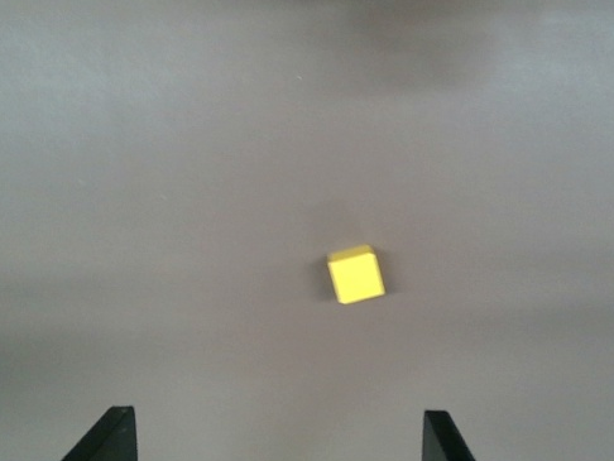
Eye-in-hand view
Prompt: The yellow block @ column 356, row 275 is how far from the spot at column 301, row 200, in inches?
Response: ~4.4 inches

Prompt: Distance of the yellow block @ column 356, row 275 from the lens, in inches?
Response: ~21.5 inches

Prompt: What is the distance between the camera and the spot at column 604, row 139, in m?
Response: ~0.553 metres

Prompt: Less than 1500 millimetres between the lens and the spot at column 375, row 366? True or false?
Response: true

